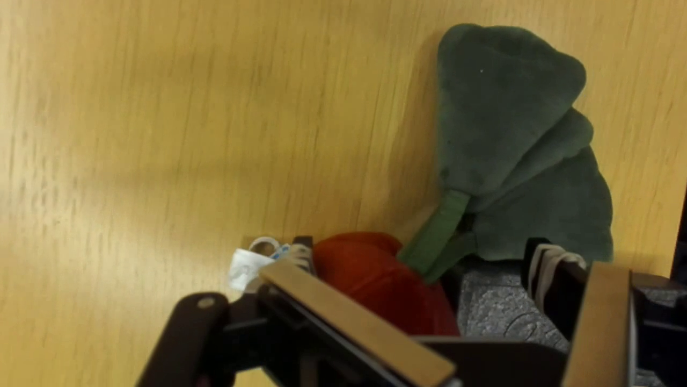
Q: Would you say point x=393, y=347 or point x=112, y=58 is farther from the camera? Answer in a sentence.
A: The farther one is point x=112, y=58.
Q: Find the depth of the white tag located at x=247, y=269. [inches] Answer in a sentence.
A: The white tag located at x=247, y=269 sits about 7.6 in away.
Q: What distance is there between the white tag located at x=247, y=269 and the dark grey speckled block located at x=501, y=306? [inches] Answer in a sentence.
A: They're about 5.2 in apart.
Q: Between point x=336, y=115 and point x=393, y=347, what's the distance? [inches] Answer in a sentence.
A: I get 5.2 in.
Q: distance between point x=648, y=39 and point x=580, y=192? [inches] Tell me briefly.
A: approx 3.4 in
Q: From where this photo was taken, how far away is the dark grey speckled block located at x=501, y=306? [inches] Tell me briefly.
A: Maybe 8.0 in.
